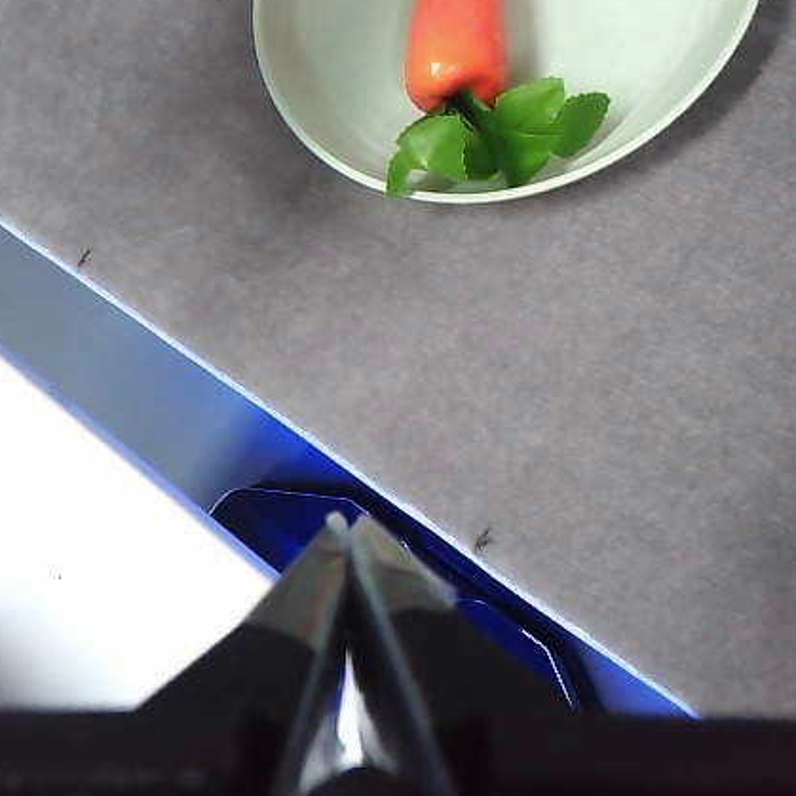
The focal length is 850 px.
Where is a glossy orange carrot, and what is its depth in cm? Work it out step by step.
Position in the image: (456, 40)
Edge pixels: (415, 18), (502, 18)
Span in pixels = 502 - 415 = 87 px
Physical span ≈ 3.3 cm
Depth = focal length × physical span / span in pixels = 850 × 3.3 / 87 = 32.2 cm
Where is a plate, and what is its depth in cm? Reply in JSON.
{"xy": [633, 12], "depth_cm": 33.6}
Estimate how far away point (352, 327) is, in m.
0.345
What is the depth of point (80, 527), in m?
0.371
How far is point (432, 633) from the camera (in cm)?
9.5
